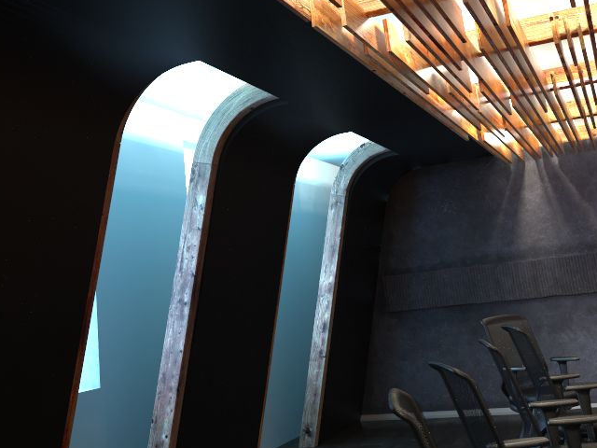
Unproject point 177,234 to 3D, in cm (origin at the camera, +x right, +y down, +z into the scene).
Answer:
(-119, 10, 817)

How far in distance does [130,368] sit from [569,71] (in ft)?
14.1

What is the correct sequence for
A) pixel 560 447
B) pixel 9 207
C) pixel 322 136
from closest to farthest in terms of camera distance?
pixel 9 207
pixel 560 447
pixel 322 136

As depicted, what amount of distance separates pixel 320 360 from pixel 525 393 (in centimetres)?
262

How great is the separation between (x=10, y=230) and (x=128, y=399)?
3061 mm

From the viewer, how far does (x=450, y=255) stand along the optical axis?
10.7 meters

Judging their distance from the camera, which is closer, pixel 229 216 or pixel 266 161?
pixel 229 216

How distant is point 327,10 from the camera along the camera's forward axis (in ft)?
14.4

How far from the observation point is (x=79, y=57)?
173 inches

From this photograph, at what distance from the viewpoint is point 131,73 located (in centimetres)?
482

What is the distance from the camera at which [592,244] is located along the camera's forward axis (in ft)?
33.0

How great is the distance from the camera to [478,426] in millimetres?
3693

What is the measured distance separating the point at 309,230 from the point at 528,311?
3.08 meters

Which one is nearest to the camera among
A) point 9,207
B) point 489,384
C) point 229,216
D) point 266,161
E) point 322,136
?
point 9,207

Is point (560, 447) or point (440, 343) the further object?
point (440, 343)

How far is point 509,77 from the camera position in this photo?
611cm

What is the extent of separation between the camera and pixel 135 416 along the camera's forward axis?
23.6 ft

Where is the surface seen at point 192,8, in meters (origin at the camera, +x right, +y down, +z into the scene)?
(-0.54, -1.08, 4.04)

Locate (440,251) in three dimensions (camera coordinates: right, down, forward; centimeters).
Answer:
(181, 33, 1072)

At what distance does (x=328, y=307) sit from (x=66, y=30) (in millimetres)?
5938

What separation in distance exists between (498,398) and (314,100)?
556 cm

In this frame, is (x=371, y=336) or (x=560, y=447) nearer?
(x=560, y=447)

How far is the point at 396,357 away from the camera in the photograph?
1088 centimetres
